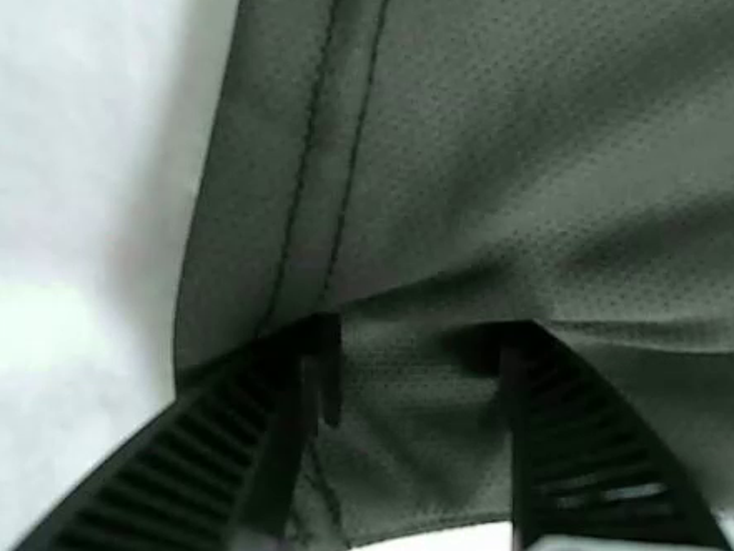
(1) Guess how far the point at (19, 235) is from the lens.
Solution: The depth is 14 cm.
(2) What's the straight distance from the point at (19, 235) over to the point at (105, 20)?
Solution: Somewhere around 4 cm.
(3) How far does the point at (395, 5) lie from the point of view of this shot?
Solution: Looks like 11 cm.
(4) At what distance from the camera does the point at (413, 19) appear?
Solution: Around 11 cm.
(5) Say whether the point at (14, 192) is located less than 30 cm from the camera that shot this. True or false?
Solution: True.
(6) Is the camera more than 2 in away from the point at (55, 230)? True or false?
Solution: True.
